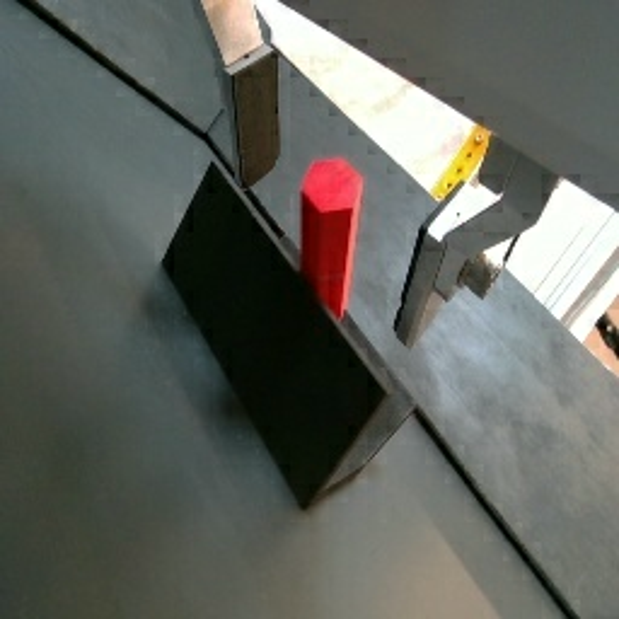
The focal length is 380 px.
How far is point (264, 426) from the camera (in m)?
0.158
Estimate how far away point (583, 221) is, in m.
0.502
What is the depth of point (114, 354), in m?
0.129
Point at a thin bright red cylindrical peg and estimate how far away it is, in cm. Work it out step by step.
Position in the image: (332, 189)
Edge pixels: (303, 238), (354, 238)
Apparent size = 354 - 303 = 51 px
Physical size ≈ 1.9 cm
Distance = focal length × physical size / apparent size = 380 × 1.9 / 51 = 14.2 cm
